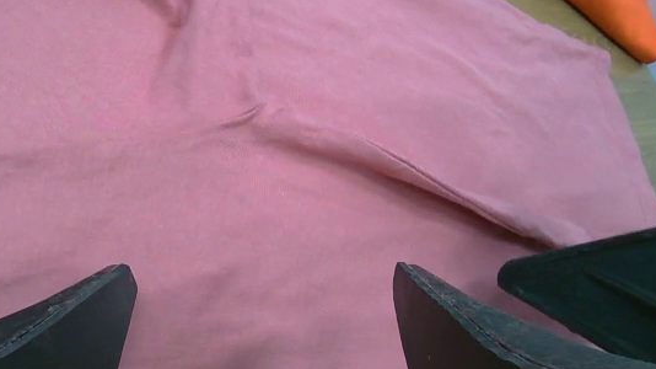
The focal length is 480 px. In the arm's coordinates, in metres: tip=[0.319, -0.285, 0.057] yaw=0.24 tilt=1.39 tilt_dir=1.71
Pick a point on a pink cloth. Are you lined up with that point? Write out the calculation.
Pink cloth: pixel (261, 113)
Going straight down, the gripper lands at: (215, 308)
Offset right in the picture ≈ 0.015 m
Offset up in the picture ≈ 0.094 m
Picture right, in the arm's axes = (cos(yaw), sin(yaw)) = (cos(0.24), sin(0.24)) = (0.971, 0.238)
Picture up, in the arm's axes = (-sin(yaw), cos(yaw)) = (-0.238, 0.971)
Move = offset right * picture right + offset up * picture up = 0.015 * (0.971, 0.238) + 0.094 * (-0.238, 0.971) = (-0.008, 0.095) m
Goal = tip + move = (0.319, -0.285) + (-0.008, 0.095) = (0.311, -0.190) m
Distance to move = sqrt((-0.008)^2 + 0.095^2) = 0.095 m
Lined up (within 0.02 m)? 0.095 >= 0.02, so no
